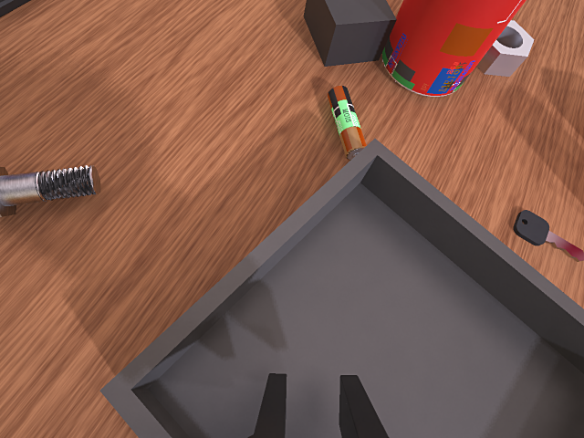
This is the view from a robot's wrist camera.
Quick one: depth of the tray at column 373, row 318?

approx. 19.7 centimeters

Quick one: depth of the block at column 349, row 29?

approx. 24.5 centimeters

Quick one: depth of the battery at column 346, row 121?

approx. 23.5 centimeters

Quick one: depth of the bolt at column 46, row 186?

approx. 18.6 centimeters

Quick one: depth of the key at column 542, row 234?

approx. 23.3 centimeters

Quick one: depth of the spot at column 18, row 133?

approx. 21.4 centimeters

